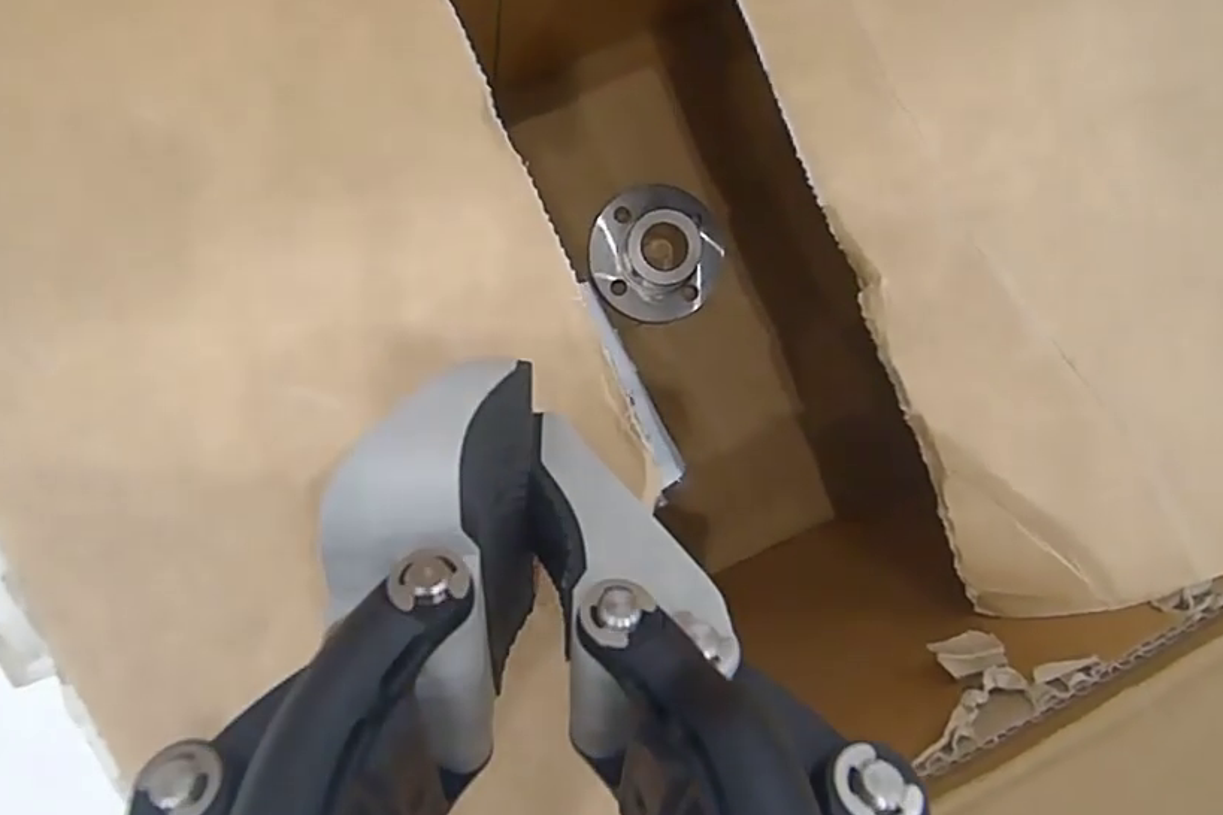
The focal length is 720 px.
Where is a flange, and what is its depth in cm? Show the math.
Pixel: (653, 253)
Opposite edges: (656, 185), (656, 324)
Size in the image = 324 - 185 = 139 px
Real size ≈ 5.7 cm
Depth = focal length · real size / size in the image = 720 · 5.7 / 139 = 29.5 cm
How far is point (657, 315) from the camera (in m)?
0.29
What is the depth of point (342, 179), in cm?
13.4
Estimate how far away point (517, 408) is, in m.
0.12
